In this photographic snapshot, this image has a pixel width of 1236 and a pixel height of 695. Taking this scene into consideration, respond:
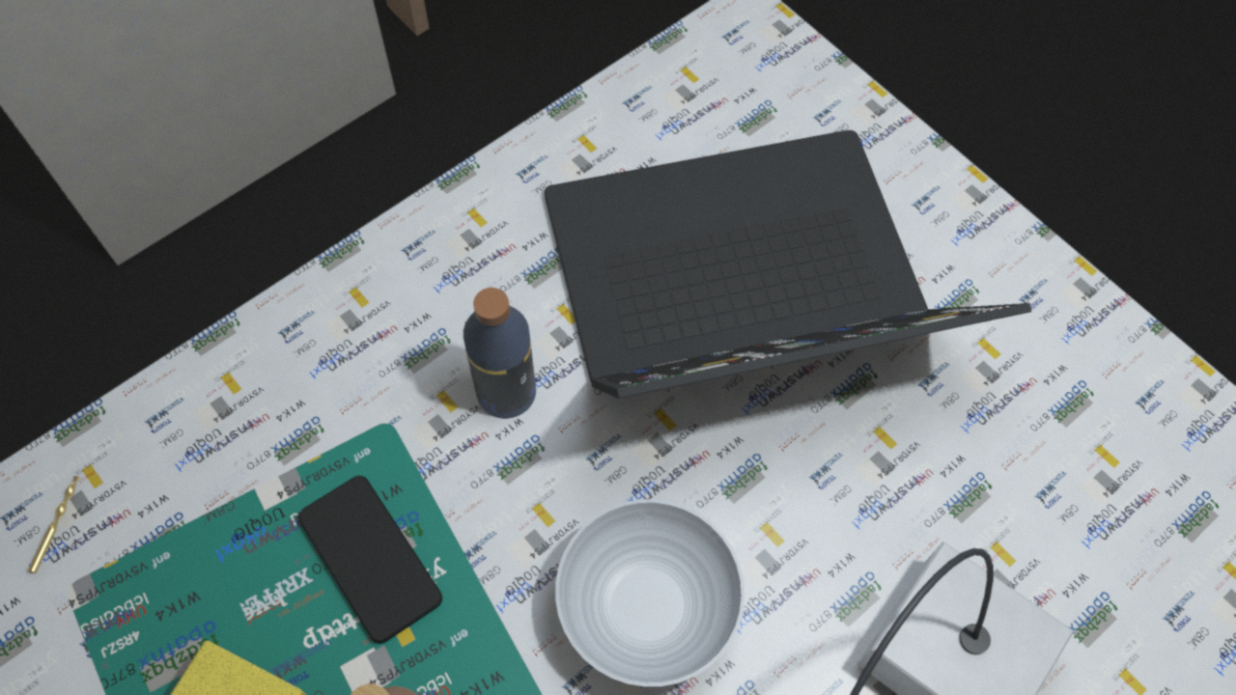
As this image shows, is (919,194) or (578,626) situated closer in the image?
(578,626)

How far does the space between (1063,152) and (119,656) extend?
2001mm

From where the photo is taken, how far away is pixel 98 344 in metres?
2.113

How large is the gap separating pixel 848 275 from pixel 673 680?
45.6cm

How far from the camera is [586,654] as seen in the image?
970mm

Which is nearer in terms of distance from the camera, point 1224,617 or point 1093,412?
point 1224,617

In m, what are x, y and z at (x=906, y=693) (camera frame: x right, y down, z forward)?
(0.246, 0.296, 0.987)

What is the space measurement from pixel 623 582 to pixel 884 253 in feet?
1.438

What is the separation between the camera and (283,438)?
1103 millimetres

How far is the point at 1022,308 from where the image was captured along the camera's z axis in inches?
37.38

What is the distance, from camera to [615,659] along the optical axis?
0.996m

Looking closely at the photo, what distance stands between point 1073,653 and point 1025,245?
424 mm

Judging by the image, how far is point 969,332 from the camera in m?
1.166

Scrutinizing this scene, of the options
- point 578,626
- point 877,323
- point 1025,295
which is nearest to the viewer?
point 578,626

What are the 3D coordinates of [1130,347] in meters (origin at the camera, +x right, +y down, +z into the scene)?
(0.516, 0.000, 1.161)

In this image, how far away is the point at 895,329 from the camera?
946mm

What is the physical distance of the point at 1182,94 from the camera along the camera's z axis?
7.910ft
